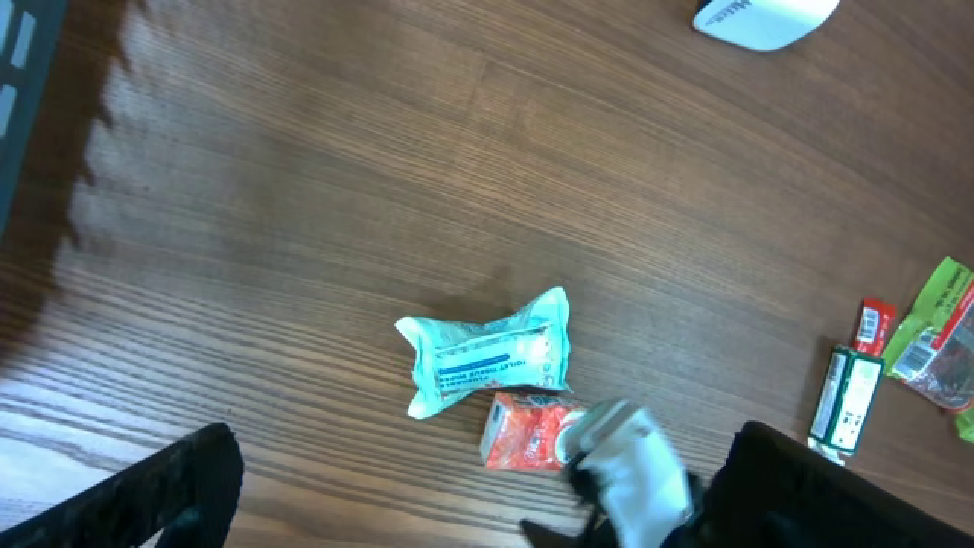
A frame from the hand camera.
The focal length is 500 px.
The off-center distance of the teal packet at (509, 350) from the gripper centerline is 1.4 centimetres right.
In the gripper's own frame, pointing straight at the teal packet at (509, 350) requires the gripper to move down.
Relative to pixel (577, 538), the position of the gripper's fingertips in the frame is higher.
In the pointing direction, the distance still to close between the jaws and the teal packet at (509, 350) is 20.9 centimetres.
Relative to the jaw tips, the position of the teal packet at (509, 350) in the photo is higher.
